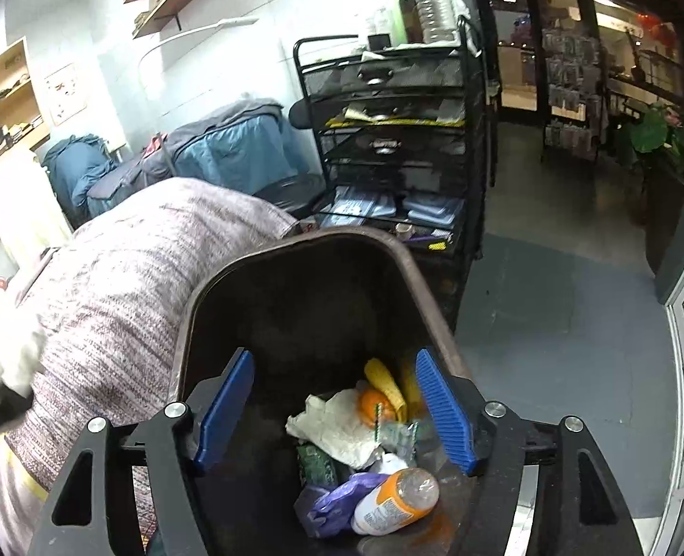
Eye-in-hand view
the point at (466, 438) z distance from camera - 6.7 centimeters.
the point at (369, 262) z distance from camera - 28.6 centimeters.
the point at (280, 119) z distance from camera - 104.9 centimeters.
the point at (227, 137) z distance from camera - 86.2 centimeters.
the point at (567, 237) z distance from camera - 115.7 centimeters.
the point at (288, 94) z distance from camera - 109.0 centimeters.
